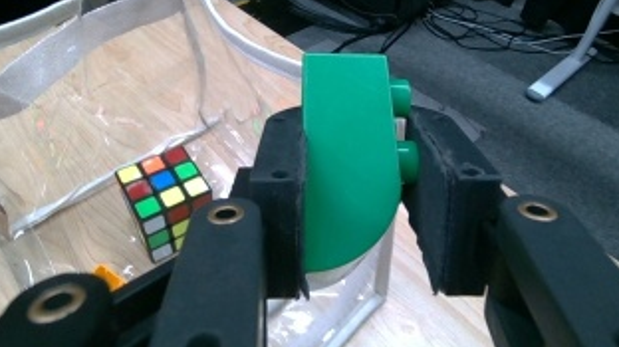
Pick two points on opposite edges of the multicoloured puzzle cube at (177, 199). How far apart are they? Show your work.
True size ≈ 5.4 cm
Edge pixels: (135, 217), (208, 186)
Size in the image = sqrt((208 - 135)^2 + (217 - 186)^2) = 79 px
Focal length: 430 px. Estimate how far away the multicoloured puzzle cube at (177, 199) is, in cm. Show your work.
Depth = focal length * true size / size in the image = 430 * 5.4 / 79 = 29.4 cm
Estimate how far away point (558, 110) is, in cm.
154.2
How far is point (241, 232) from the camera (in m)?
0.063
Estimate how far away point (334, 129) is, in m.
0.095
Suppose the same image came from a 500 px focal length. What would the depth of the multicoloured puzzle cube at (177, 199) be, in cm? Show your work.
Depth = focal length * true size / size in the image = 500 * 5.4 / 79 = 34.2 cm
